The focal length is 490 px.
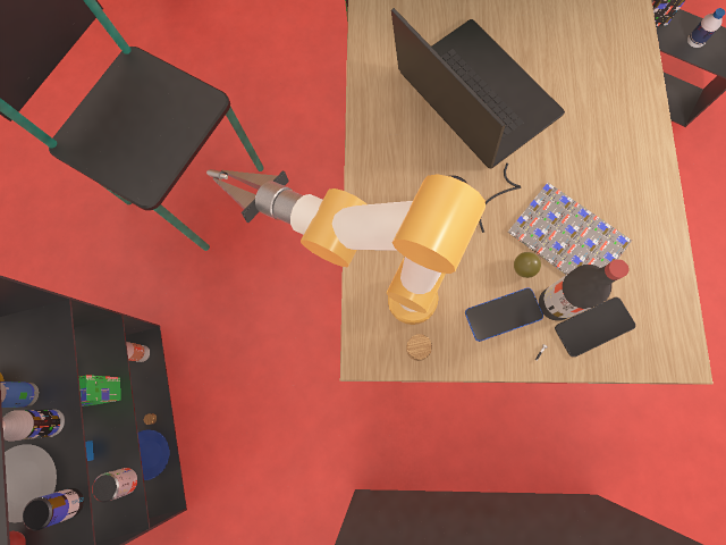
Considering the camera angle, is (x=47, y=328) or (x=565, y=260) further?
(x=47, y=328)

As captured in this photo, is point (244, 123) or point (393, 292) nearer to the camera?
point (393, 292)

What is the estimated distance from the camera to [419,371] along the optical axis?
1.05 m

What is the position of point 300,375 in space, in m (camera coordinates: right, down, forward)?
(-0.225, 0.366, 1.751)

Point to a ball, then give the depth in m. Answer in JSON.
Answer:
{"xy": [526, 265], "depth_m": 1.037}

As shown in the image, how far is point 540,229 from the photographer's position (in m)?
1.10

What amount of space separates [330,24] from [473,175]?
1.33 m

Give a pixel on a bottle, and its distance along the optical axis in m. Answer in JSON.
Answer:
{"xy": [581, 290], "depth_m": 0.865}

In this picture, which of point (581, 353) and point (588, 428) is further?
point (588, 428)

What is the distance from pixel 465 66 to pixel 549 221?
44.0 centimetres

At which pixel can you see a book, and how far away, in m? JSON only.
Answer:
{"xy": [567, 232], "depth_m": 1.096}

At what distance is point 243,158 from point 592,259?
4.590 feet

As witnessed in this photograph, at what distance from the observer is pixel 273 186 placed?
31.20 inches

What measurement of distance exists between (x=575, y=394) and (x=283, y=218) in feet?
4.41

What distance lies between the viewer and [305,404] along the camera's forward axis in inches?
67.89

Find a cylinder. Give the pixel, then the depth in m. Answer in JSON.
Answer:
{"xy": [419, 348], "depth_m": 1.013}

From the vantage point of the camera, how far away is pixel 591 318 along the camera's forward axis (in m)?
1.05

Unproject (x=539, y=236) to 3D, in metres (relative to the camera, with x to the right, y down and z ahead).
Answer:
(0.394, -0.080, 1.097)

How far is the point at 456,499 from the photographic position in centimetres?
150.9

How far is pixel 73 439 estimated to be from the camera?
1.21 metres

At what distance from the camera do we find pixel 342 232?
0.69 m
